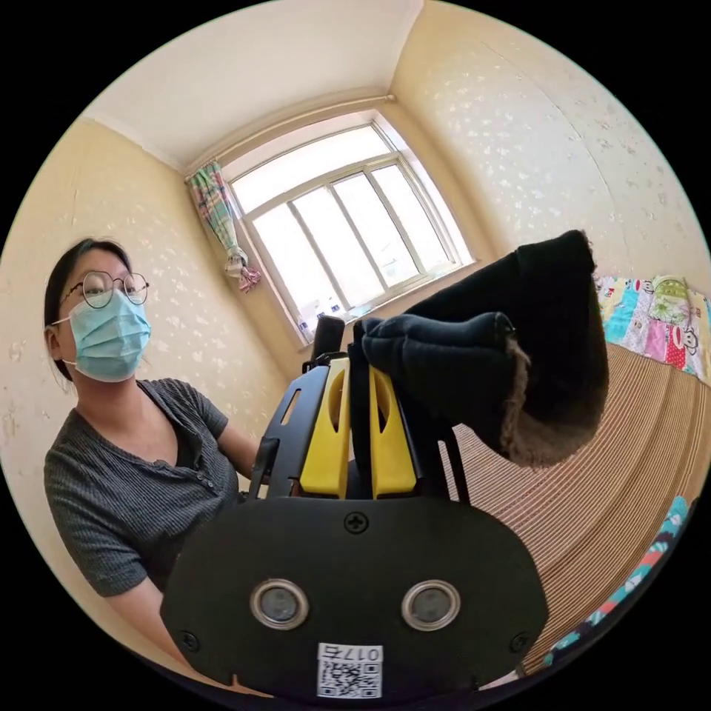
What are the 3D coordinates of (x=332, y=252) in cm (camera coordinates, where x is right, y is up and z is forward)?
(-18.3, 92.2, 159.4)

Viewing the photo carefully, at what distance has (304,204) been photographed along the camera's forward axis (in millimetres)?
1445

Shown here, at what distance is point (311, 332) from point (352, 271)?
622 mm

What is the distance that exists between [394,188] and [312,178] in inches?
28.85

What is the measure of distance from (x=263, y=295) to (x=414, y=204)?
5.155 feet

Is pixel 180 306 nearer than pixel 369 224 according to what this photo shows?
Yes

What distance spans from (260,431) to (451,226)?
216.7 centimetres

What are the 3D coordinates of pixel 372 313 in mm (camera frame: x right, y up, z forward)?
(142, 380, 1571)

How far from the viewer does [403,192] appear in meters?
1.483

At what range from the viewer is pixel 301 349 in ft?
5.347

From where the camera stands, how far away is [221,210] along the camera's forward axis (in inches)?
43.83

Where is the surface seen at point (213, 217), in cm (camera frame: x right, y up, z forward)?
(-108.0, 110.9, 112.5)

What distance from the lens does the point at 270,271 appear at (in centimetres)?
154.6

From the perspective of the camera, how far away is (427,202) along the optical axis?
1483mm

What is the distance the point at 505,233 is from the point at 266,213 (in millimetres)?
2007

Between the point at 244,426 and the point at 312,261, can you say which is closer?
the point at 244,426

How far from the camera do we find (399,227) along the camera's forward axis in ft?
5.165

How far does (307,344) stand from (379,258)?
95.0 centimetres

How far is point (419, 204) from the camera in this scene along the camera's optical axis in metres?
1.529

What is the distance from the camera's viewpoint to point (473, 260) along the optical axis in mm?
1480

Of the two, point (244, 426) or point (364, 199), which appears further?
point (364, 199)
